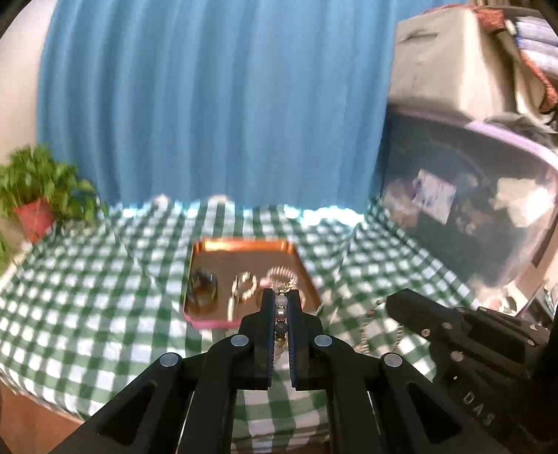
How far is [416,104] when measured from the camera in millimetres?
493

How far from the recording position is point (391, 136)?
2.303ft

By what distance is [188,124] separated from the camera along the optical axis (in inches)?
22.57

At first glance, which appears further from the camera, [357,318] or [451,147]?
[451,147]

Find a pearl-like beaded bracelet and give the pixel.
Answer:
(243, 287)

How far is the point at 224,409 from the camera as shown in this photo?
1.79 inches

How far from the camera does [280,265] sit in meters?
0.520

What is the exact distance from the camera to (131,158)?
0.576m

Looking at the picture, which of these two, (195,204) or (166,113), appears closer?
(166,113)

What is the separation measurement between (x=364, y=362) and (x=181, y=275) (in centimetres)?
43.4

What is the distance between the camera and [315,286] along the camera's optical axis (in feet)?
1.439

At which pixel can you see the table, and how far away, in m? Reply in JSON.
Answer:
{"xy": [93, 300], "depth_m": 0.325}

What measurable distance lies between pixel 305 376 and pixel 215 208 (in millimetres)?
709

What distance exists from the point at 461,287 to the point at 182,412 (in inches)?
25.26

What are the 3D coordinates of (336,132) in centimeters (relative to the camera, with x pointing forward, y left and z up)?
(63.6, -17.5, 28.9)

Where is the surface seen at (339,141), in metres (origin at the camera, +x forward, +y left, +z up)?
(0.654, -0.185, 0.266)

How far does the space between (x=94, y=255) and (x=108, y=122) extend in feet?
1.326

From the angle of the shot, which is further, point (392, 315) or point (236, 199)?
point (236, 199)

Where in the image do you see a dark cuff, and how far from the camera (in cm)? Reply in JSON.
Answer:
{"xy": [203, 287], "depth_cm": 40.3}

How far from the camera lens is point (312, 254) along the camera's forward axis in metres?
0.570
